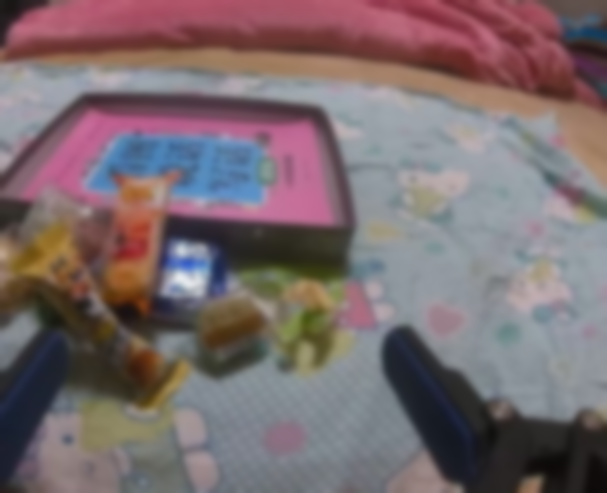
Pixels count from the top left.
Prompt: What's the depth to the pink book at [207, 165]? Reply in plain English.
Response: Relative to the camera, the pink book at [207, 165] sits at a depth of 35.6 centimeters.

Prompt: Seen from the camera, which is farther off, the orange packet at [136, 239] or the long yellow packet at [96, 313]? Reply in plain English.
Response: Between the orange packet at [136, 239] and the long yellow packet at [96, 313], the object deeper in the scene is the orange packet.

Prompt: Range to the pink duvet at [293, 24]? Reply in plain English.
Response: The pink duvet at [293, 24] sits 69.2 centimeters from the camera.

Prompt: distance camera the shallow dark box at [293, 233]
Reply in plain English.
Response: From the look of it, the shallow dark box at [293, 233] is 27.1 centimeters from the camera.

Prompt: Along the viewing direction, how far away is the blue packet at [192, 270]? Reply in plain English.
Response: The blue packet at [192, 270] sits 24.2 centimeters from the camera.

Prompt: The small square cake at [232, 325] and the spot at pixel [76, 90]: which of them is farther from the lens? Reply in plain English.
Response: Comparing how far the small square cake at [232, 325] and the spot at pixel [76, 90] are from the camera, the farther is the spot at pixel [76, 90].

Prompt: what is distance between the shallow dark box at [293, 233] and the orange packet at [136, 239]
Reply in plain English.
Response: Measured point to point, the shallow dark box at [293, 233] and the orange packet at [136, 239] are 11.1 centimeters apart.

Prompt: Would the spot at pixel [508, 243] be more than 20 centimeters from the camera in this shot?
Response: yes

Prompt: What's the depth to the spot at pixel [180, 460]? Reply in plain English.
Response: Measured from the camera, the spot at pixel [180, 460] is 17.4 centimeters away.

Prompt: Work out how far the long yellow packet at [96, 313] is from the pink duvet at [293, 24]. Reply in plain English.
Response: In the real scene, the long yellow packet at [96, 313] and the pink duvet at [293, 24] are separated by 72.6 centimeters, point to point.

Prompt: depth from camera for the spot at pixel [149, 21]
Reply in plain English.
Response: Seen from the camera, the spot at pixel [149, 21] lies at a depth of 61.8 centimeters.

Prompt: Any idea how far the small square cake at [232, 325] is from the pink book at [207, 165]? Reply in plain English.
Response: The segment joining the small square cake at [232, 325] and the pink book at [207, 165] has a length of 20.0 centimeters.

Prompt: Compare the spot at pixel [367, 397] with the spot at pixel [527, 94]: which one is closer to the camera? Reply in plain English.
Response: Of the spot at pixel [367, 397] and the spot at pixel [527, 94], nearest the camera position is the spot at pixel [367, 397].

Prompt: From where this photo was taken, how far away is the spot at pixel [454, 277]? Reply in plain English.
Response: Seen from the camera, the spot at pixel [454, 277] lies at a depth of 28.9 centimeters.

